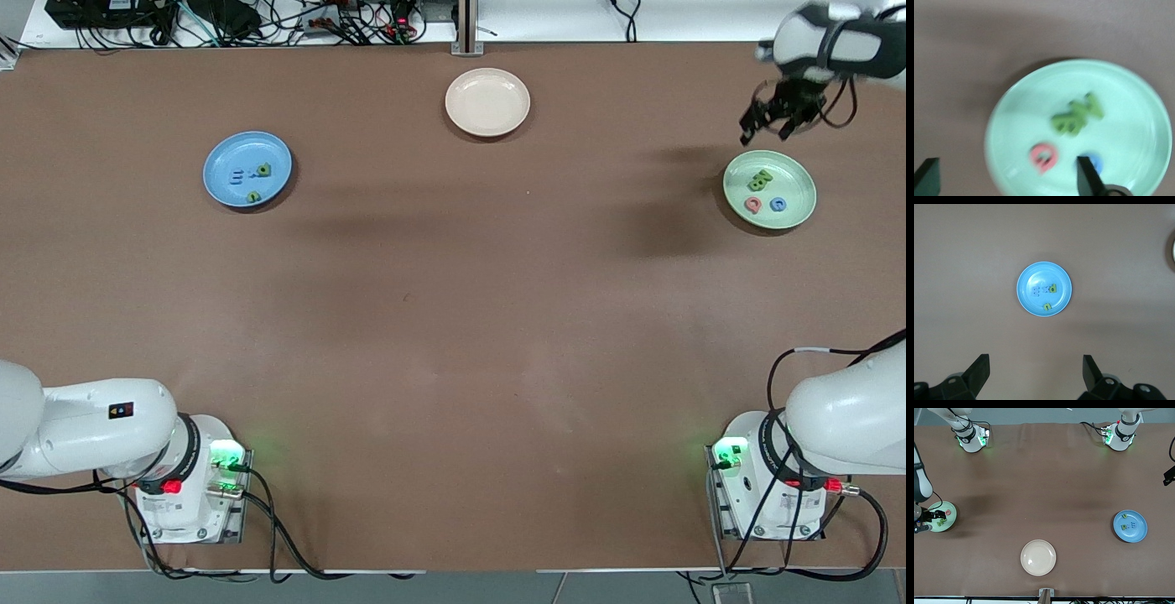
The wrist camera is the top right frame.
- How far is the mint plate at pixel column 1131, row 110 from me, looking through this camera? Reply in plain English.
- Depth: 276 millimetres.
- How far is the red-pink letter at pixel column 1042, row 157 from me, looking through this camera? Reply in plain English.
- Depth: 298 millimetres.
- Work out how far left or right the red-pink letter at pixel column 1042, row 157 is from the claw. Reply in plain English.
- It comes to 34 millimetres right.
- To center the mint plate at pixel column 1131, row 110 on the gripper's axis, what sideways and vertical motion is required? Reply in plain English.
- Needs 132 millimetres right and 4 millimetres up to point at the mint plate at pixel column 1131, row 110.
